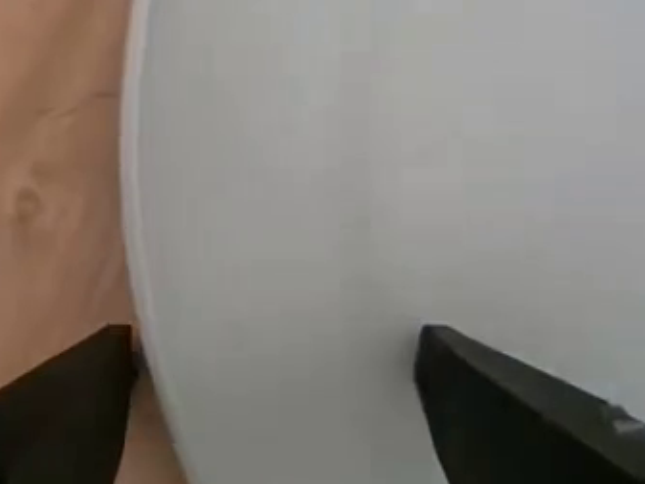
Prompt: Find a plate and give the pixel. Write "n/a" for anything that's not in the picture.
Response: (x=467, y=139)

Prompt: In this picture, how far from the camera is point (x=632, y=12)? Reply in plain English.
Response: It's 13.0 cm away.

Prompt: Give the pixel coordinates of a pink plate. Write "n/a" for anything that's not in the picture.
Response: n/a

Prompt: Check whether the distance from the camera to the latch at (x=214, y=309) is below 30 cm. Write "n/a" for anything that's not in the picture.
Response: n/a

